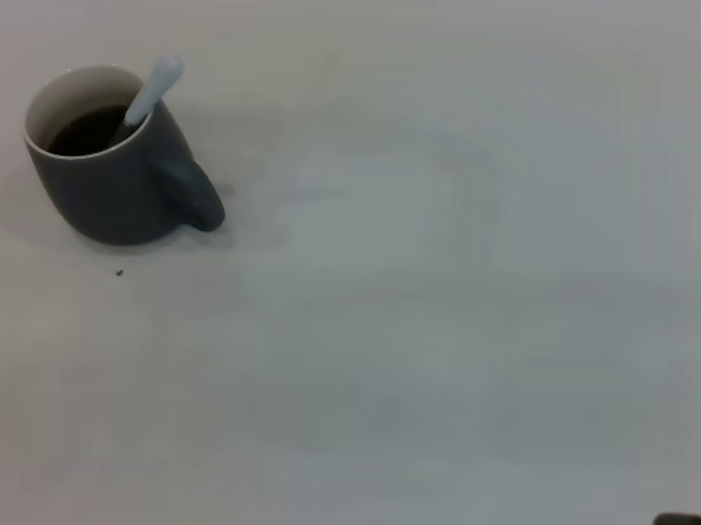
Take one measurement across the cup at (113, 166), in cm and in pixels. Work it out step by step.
Physical span ≈ 9.2 cm
Opposite edges: (54, 201), (179, 128)
Span in pixels = √((179 − 54)² + (201 − 128)²) = 145 px
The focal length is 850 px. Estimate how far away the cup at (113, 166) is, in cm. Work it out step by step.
Depth = focal length × physical span / span in pixels = 850 × 9.2 / 145 = 53.9 cm
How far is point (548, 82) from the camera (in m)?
0.650
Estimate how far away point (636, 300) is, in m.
0.555
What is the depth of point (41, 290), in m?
0.561
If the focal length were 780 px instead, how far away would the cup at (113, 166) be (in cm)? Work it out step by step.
Depth = focal length × physical span / span in pixels = 780 × 9.2 / 145 = 49.5 cm
